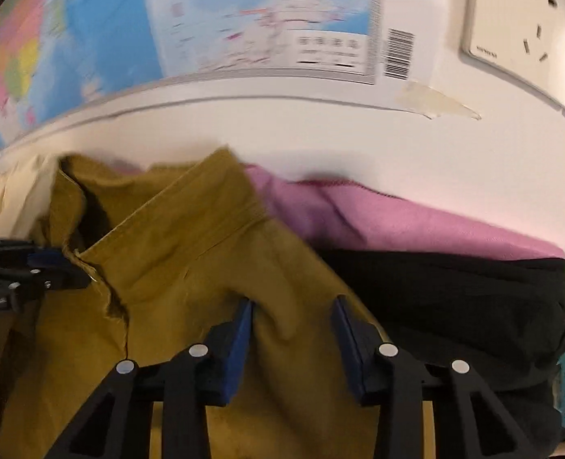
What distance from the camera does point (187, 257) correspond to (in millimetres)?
151

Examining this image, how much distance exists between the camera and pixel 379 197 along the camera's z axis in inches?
5.97

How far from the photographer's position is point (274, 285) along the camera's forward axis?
0.423 ft

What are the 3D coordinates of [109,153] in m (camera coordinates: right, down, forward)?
(-0.182, -0.082, 0.207)

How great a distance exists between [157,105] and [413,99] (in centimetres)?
17.6

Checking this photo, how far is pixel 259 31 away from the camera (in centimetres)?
10.8

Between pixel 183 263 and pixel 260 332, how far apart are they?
0.229 feet

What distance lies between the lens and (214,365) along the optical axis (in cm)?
7.4

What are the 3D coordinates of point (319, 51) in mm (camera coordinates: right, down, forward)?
(19, -93, 105)

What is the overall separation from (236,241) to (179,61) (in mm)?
130

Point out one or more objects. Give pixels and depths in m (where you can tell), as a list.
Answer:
- pink-purple cloth [411,225]: 0.149 m
- black garment [452,294]: 0.129 m
- coloured world map [208,22]
- jacket [192,270]: 0.148 m

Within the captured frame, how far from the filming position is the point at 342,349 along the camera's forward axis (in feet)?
0.298

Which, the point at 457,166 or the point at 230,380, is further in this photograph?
the point at 457,166

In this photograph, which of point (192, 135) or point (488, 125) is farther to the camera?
point (192, 135)

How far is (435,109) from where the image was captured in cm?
10.1

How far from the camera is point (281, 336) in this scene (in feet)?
0.369

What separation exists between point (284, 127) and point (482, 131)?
0.118m

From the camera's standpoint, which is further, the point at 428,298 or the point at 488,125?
the point at 428,298
